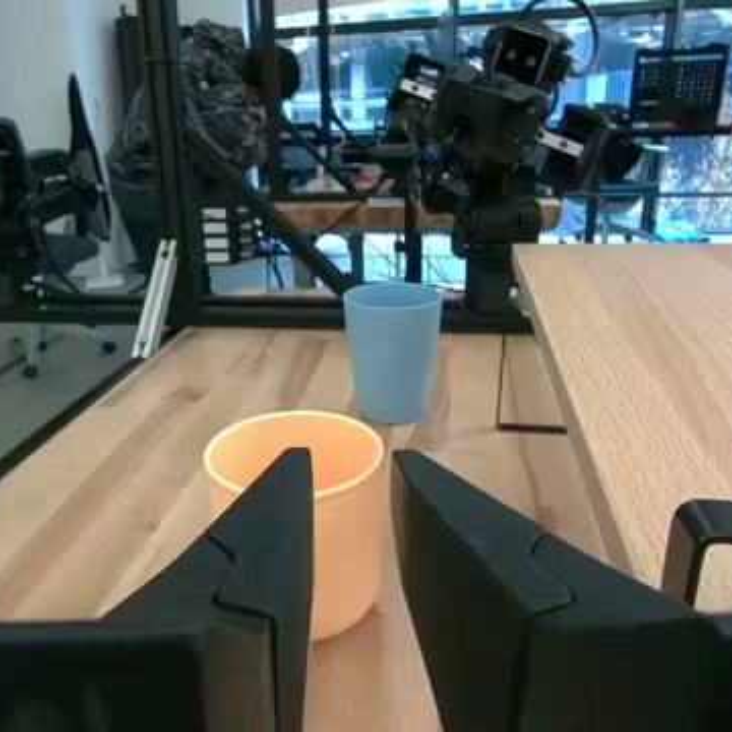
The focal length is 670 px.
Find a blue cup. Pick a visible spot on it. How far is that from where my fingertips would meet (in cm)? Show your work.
Where the fingertips would meet: pixel (368, 476), depth ~ 10.9 cm
Blue cup: pixel (391, 312), depth ~ 49.4 cm
Forward = object depth - fingertip depth = 49.4 - 10.9 = 38.5 cm
Right of the fingertips ~ 5.4 cm
Down from the fingertips ~ -5.7 cm
Straight-line distance = sqrt(forward**2 + right**2 + down**2) = sqrt(38.5**2 + 5.4**2 + (-5.7)**2) = 39.3 cm
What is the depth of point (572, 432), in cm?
21.7
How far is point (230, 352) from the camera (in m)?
0.72
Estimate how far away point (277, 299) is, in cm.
83.7
